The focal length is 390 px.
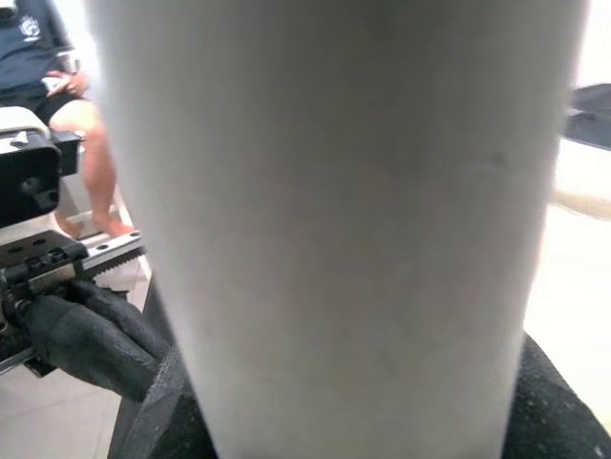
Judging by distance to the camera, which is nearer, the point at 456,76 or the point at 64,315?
the point at 456,76

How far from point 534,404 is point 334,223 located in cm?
4.7

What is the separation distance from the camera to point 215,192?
0.161 ft

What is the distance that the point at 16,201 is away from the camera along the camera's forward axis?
0.162m

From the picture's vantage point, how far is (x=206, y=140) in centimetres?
4.7

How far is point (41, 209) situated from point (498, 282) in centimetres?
18.5

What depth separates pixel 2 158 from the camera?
149 millimetres

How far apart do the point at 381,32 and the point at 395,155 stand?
0.51 inches

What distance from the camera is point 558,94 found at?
1.82 inches

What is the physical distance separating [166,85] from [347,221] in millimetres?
27

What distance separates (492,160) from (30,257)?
20.3 cm

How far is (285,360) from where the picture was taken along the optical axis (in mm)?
57

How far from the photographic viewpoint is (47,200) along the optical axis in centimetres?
17.0

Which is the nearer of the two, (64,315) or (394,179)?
(394,179)

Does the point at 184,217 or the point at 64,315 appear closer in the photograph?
the point at 184,217

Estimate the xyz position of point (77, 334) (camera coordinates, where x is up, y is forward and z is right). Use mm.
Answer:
(-47, 167, -99)

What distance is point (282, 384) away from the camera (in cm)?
5.9

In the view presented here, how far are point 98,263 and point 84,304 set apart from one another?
0.025 meters

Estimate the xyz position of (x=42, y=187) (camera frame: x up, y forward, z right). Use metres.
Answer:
(0.016, 0.167, -0.114)

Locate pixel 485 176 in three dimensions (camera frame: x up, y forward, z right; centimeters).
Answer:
(0.6, 4.6, 2.2)

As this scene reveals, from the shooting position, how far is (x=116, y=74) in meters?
0.048
